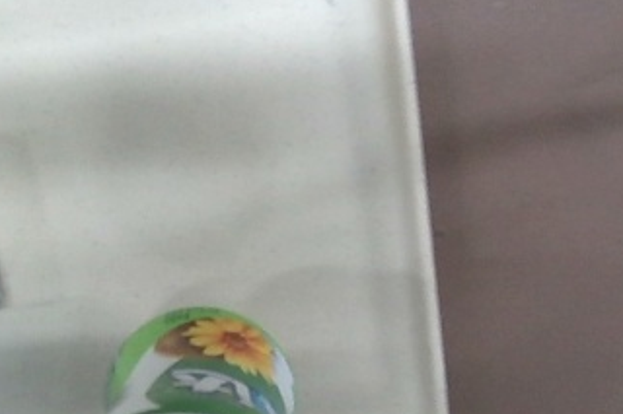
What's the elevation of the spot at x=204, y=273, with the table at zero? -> 0cm
